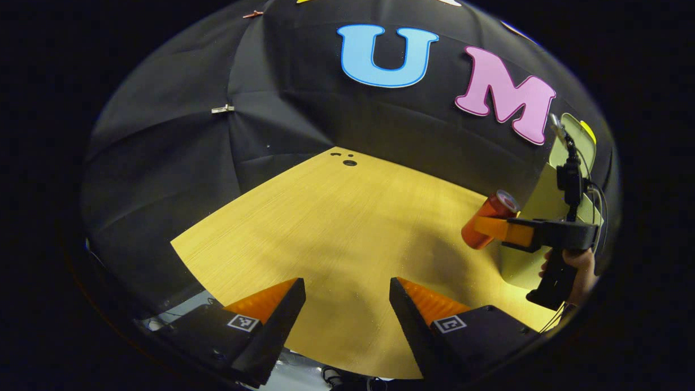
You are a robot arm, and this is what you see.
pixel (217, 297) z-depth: 19.0 cm.
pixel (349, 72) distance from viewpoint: 51.9 cm.
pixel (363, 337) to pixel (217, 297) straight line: 24.0 cm.
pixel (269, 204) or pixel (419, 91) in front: Pixel (269, 204).
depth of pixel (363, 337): 18.7 cm.
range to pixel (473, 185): 59.3 cm.
